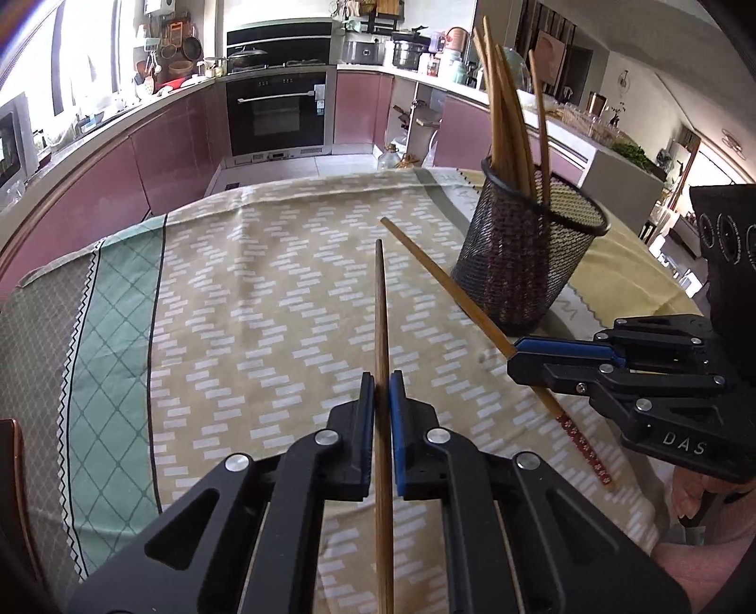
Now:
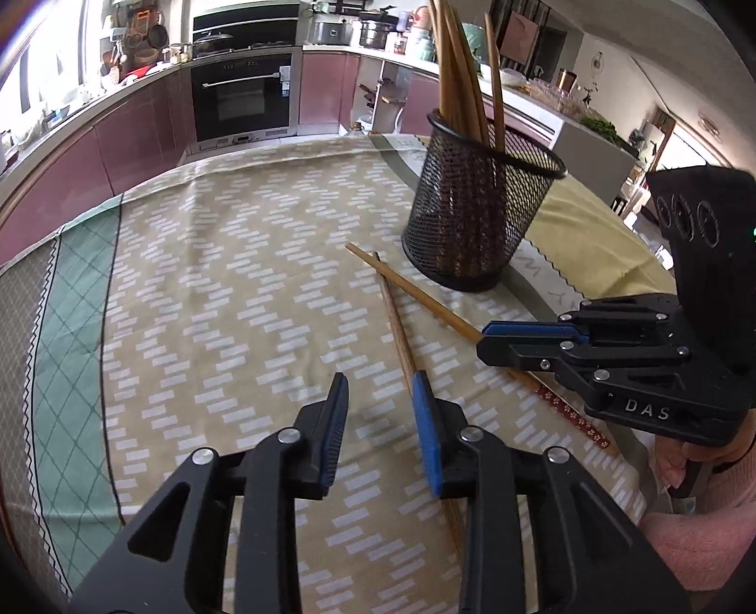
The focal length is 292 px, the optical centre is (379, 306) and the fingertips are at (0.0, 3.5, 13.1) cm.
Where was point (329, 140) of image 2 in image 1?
[373, 171]
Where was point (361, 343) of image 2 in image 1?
[413, 386]
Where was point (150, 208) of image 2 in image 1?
[196, 233]
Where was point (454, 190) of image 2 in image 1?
[504, 239]
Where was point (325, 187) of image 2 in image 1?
[373, 223]
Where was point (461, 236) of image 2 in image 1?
[508, 285]
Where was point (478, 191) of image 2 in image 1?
[526, 242]
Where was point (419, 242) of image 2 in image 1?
[467, 284]
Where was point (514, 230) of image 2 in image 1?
[556, 280]
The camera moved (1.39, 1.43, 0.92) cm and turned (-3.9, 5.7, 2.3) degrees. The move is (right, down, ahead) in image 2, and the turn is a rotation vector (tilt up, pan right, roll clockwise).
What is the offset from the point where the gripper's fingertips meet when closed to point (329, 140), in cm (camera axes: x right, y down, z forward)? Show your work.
In image 1: (373, 171)
Lens distortion: too large to triangulate
Estimated depth ≈ 27.2 cm
Right of the camera ≈ -5.4 cm
Down from the camera ≈ -17.8 cm
From the fingertips = (right, down, depth) - fingertips = (-5.4, -17.8, 27.2) - (0.0, 3.5, 13.1) = (-5.4, -21.3, 14.1) cm
Would closing now pinch that exact spot? no
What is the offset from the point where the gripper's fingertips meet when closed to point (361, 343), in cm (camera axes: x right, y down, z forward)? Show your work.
In image 1: (413, 386)
Lens distortion: too large to triangulate
Estimated depth ≈ 15.2 cm
Right of the camera = (x - centre x) · depth / focal length = (361 - 379) · 15.2 / 292 = -0.9 cm
Down from the camera = (y - centre y) · depth / focal length = (343 - 306) · 15.2 / 292 = 1.9 cm
From the fingertips = (right, down, depth) - fingertips = (-0.9, 1.9, 15.2) - (0.0, 3.5, 13.1) = (-0.9, -1.6, 2.1) cm
Would closing now pinch that exact spot? no
